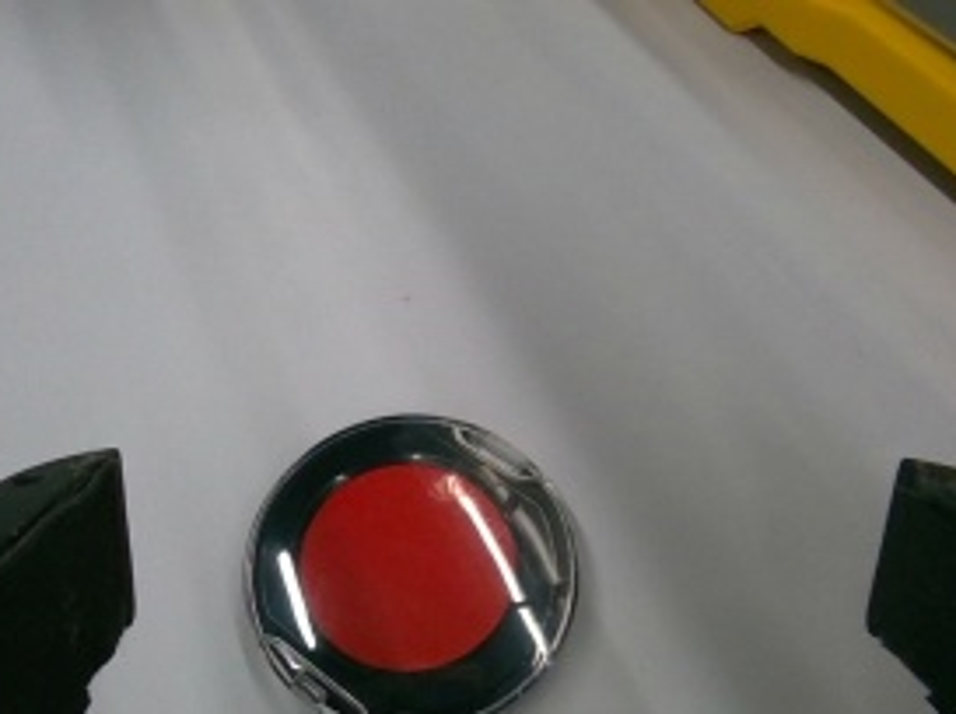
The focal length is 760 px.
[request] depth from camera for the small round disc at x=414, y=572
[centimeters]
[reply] 14.4 centimeters
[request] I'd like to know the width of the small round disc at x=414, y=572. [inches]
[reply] 2.5 inches
